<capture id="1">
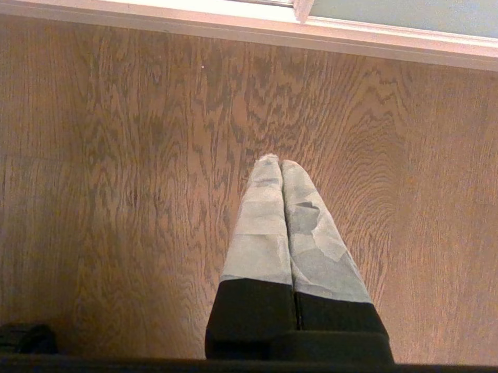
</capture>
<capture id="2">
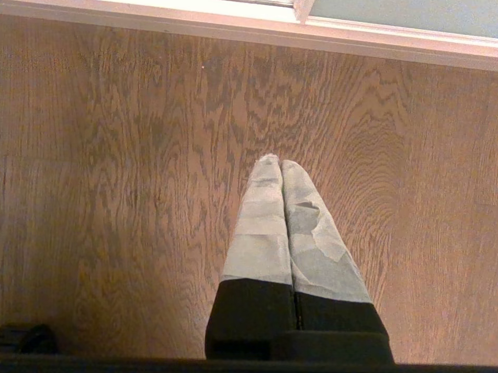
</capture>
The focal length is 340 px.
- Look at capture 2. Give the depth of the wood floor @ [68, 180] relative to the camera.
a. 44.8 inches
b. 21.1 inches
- b
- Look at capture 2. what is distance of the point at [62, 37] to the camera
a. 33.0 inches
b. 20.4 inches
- b
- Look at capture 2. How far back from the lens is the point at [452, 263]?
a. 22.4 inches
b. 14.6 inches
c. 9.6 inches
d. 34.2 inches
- a
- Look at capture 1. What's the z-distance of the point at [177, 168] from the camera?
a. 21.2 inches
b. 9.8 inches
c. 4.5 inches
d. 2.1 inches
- a
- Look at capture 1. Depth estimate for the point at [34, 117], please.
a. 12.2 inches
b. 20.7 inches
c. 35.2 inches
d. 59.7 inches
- b
